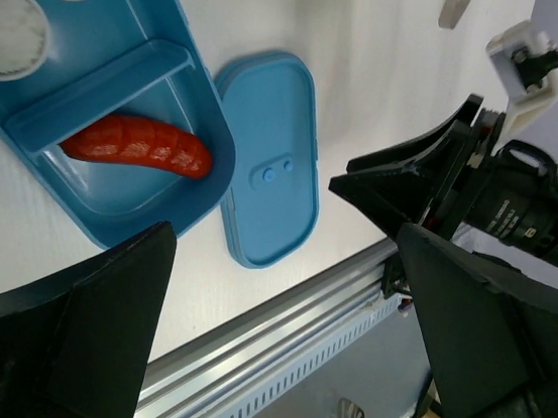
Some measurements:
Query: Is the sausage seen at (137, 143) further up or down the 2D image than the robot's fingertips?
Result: The sausage seen at (137, 143) is further up in the 2D image.
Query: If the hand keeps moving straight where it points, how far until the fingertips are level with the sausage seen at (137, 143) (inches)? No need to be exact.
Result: Estimated 3 inches.
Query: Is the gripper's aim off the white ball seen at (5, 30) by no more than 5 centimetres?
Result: No
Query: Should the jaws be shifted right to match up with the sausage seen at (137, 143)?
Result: No
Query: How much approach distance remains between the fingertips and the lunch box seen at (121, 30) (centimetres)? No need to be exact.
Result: 12 centimetres forward.
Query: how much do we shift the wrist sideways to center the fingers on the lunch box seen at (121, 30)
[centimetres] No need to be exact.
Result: Roughly 10 centimetres left for the lunch box seen at (121, 30).
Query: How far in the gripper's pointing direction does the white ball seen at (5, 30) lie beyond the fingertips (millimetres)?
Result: About 72 millimetres, forward only.
